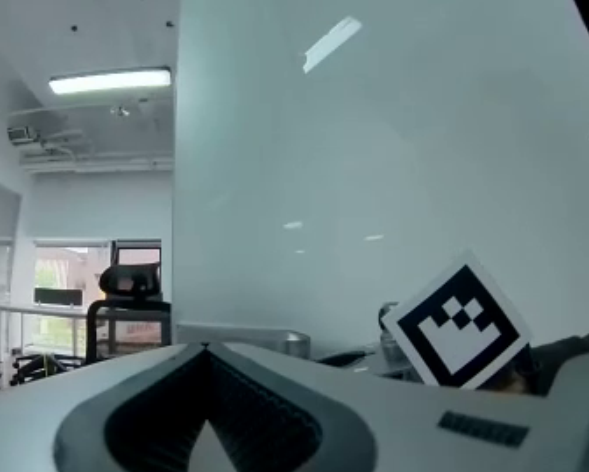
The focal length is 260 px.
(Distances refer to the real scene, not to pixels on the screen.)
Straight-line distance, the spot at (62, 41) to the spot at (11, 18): 0.64 metres.
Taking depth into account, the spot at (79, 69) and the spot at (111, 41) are 0.66 metres apart.
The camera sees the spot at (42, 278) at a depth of 2.85 metres.
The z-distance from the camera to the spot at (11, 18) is 1.16 metres.
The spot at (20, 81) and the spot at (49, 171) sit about 1.41 metres from each other.
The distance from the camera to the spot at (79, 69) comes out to 2.17 metres.
